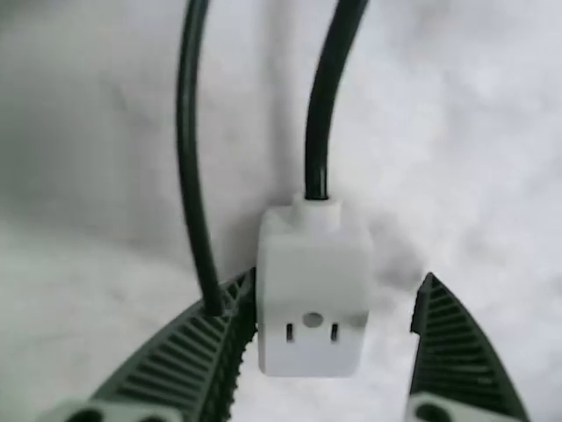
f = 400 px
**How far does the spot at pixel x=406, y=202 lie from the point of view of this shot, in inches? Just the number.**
4

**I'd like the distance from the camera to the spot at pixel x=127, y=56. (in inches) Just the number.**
4

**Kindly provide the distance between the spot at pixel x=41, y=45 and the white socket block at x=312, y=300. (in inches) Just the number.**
4

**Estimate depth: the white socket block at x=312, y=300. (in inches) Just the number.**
4

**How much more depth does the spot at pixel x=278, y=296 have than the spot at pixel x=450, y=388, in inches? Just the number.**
1

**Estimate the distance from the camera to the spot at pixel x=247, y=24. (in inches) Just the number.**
3

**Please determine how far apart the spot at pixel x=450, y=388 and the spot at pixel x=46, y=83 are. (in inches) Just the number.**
4

